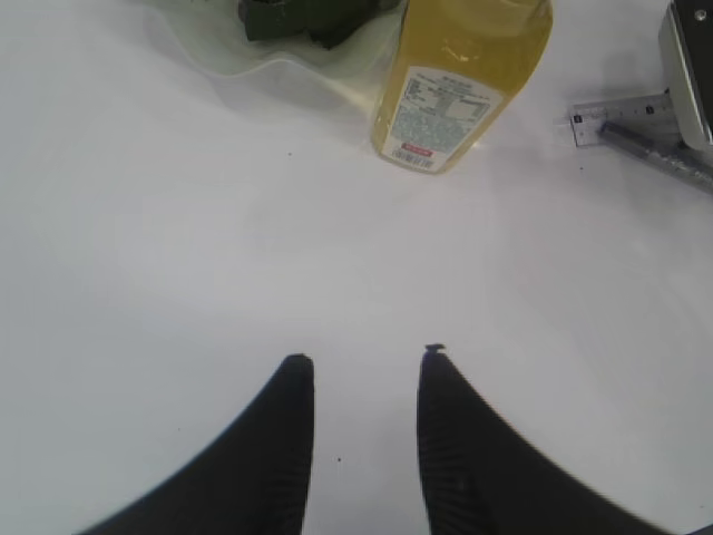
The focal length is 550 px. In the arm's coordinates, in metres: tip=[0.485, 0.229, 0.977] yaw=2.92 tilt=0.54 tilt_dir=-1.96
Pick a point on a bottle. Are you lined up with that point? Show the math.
Bottle: pixel (462, 67)
Spot straight below the gripper: (327, 358)
Offset right in the picture ≈ 0.047 m
Offset up in the picture ≈ 0.121 m
Picture right, in the arm's axes = (cos(yaw), sin(yaw)) = (cos(2.92), sin(2.92)) = (-0.976, 0.220)
Picture up, in the arm's axes = (-sin(yaw), cos(yaw)) = (-0.220, -0.976)
Move = offset right × picture right + offset up × picture up = 0.047 × (-0.976, 0.220) + 0.121 × (-0.220, -0.976) = (-0.072, -0.108) m
New position = tip + move = (0.485, 0.229) + (-0.072, -0.108) = (0.413, 0.121) m
Distance to move = √((-0.072)² + (-0.108)²) = 0.130 m
Lined up (within 0.02 m)? 0.130 ≥ 0.02, so no
